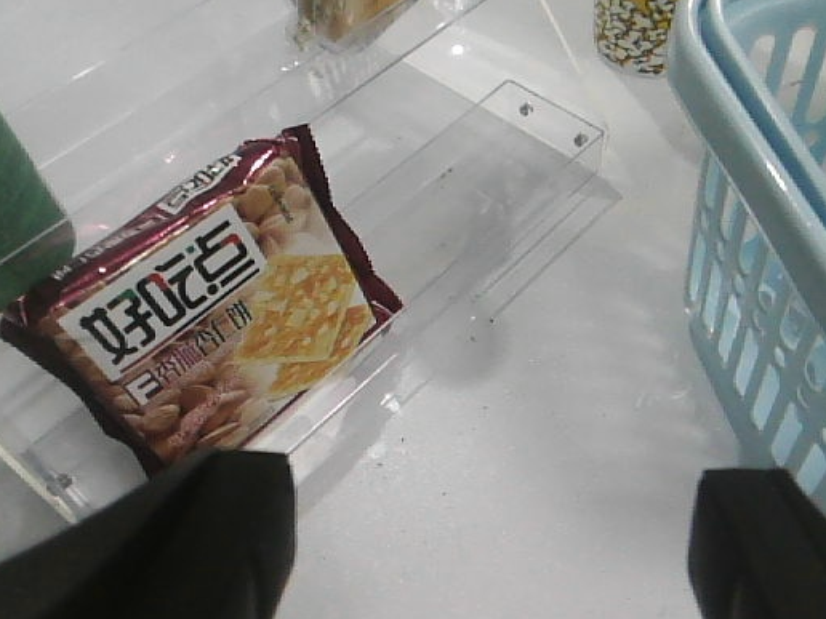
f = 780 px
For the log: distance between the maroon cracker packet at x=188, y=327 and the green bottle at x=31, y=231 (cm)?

6.8

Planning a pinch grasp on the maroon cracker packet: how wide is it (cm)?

13.6

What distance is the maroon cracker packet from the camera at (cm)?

32.8

